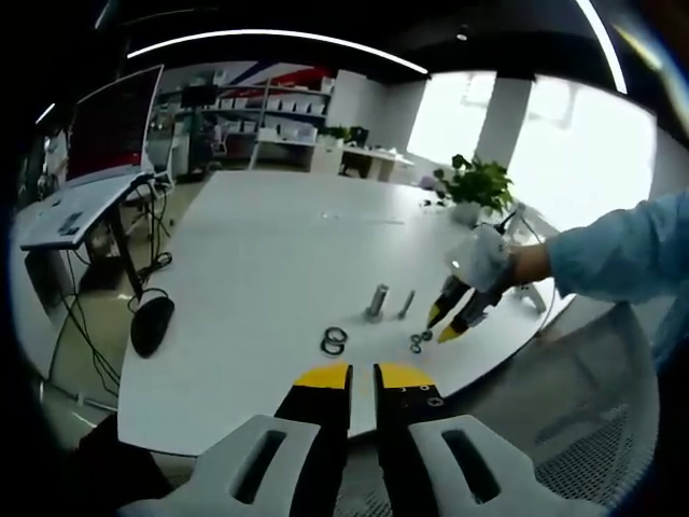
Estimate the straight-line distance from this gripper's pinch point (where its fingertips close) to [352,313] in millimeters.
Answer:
282

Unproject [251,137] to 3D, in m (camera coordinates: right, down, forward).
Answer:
(-2.415, -2.857, 4.233)

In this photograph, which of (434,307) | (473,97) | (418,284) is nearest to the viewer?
(434,307)

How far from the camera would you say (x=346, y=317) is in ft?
1.286

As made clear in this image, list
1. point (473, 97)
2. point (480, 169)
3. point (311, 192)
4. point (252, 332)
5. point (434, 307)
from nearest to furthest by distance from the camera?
1. point (252, 332)
2. point (434, 307)
3. point (311, 192)
4. point (480, 169)
5. point (473, 97)

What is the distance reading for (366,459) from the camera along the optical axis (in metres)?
0.198

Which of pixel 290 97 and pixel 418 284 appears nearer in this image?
pixel 418 284

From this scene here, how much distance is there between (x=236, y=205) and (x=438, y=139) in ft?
13.890

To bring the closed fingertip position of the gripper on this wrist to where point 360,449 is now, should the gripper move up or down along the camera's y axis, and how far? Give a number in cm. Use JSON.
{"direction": "down", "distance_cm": 17.8}

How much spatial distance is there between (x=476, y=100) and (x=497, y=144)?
3.765 feet

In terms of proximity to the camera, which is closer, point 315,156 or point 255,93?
point 315,156

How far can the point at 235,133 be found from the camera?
4.040 metres

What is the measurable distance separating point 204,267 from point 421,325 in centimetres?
45.7

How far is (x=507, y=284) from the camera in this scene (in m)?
0.270

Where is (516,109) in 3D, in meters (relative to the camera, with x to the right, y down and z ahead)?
(2.204, -2.126, 2.034)

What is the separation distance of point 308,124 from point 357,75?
75.94 inches

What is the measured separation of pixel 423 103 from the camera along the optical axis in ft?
12.981

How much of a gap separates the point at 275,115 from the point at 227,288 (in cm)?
540.6

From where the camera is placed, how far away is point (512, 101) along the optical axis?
2041 mm

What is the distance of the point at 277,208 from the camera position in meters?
0.711

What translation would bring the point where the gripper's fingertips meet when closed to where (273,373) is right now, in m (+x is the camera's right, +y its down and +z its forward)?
(-0.112, 0.101, 0.148)

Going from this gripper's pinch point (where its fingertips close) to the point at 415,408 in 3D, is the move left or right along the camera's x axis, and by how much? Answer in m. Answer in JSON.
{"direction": "right", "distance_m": 0.024}

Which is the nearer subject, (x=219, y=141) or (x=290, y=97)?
(x=219, y=141)

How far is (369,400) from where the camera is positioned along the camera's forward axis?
270mm

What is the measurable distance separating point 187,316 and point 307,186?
798 millimetres

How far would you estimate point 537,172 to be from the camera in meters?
2.020

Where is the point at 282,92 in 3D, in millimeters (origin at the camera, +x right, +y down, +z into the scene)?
(-1754, -4002, 4045)
